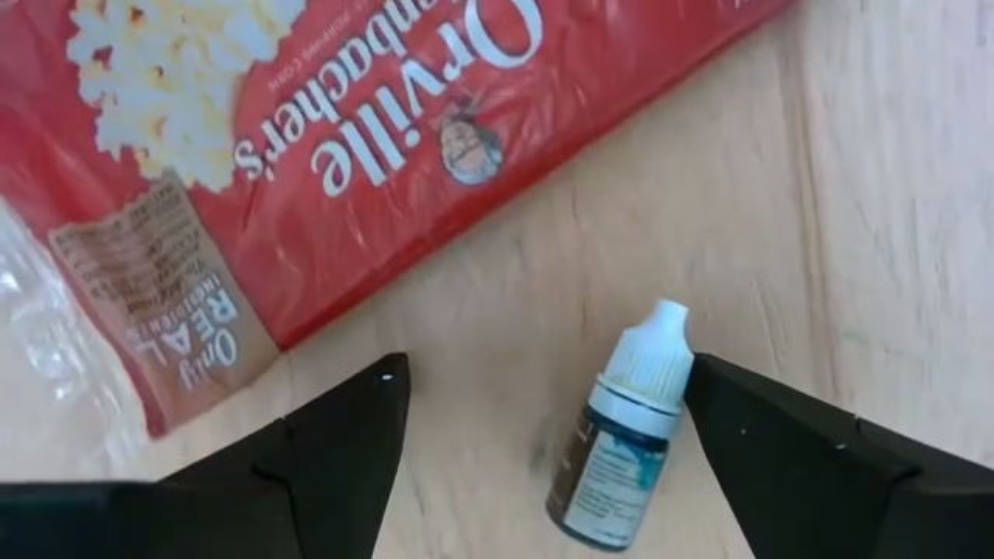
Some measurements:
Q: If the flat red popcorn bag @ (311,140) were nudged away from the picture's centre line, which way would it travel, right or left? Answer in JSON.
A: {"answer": "left"}
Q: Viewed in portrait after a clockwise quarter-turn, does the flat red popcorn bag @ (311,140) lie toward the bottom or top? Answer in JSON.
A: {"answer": "top"}
